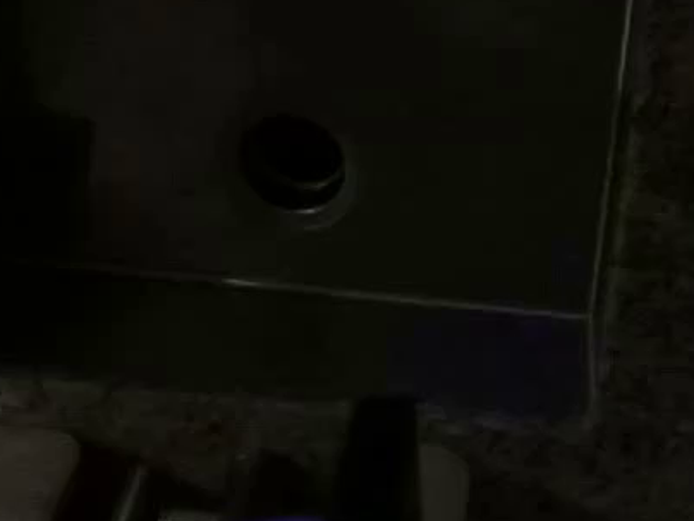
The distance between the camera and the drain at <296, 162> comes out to 1.044 meters.
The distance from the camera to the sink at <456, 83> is 0.973 meters.
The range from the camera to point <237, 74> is 1.011 meters.
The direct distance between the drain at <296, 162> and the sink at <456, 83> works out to 0.154 meters.
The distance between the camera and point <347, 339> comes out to 1.034 meters.
